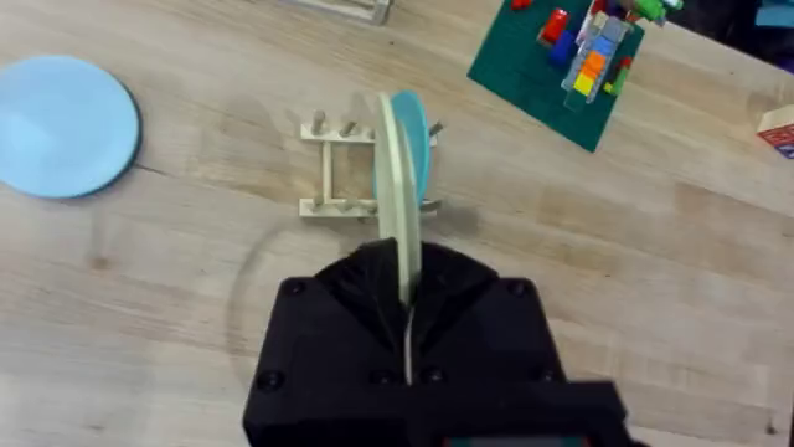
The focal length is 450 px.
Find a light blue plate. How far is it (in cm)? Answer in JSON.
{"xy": [70, 126], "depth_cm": 36.5}
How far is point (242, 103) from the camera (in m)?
0.404
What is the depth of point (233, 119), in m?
0.401
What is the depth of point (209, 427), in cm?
38.1
